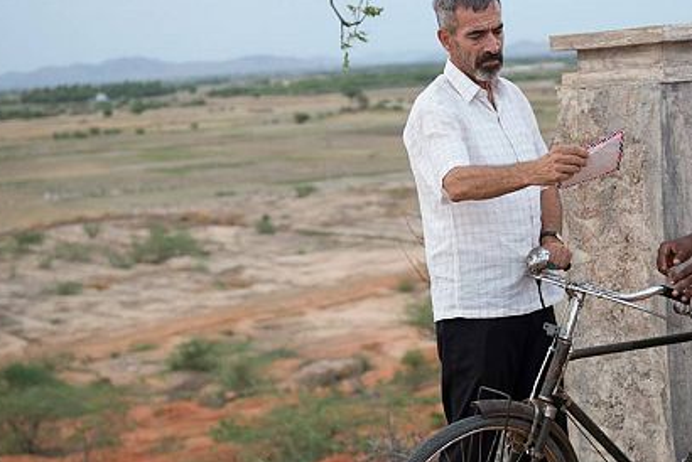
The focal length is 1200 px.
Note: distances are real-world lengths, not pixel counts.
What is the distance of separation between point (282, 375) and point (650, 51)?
950 cm

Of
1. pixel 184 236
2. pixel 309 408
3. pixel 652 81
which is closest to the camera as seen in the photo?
pixel 652 81

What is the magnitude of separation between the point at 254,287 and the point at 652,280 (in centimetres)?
1541

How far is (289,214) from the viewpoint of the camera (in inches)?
1071

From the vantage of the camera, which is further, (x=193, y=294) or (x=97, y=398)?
(x=193, y=294)

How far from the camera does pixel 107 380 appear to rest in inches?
548

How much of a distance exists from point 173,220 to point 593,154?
77.7 ft

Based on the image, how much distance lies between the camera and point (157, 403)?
1285 cm

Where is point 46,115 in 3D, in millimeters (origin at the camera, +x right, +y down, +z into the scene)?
(-18140, -7009, 74746)

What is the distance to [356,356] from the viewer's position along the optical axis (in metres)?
14.0

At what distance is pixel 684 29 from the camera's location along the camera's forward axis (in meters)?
4.50

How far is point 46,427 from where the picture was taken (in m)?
12.1

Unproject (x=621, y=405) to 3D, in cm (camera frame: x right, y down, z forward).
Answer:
(113, 72, 485)

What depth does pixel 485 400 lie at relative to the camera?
376 centimetres

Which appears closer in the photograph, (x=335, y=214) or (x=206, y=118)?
(x=335, y=214)

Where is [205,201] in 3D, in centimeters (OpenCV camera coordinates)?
(-347, -73, 3009)

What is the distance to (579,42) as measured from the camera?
4827mm

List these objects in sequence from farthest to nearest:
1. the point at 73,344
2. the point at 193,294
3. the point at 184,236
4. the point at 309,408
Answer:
the point at 184,236 → the point at 193,294 → the point at 73,344 → the point at 309,408

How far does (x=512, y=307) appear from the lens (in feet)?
13.0

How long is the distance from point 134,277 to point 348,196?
9281 mm

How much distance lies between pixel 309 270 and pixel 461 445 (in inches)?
670

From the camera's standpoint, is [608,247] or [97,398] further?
[97,398]

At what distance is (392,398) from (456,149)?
834 cm
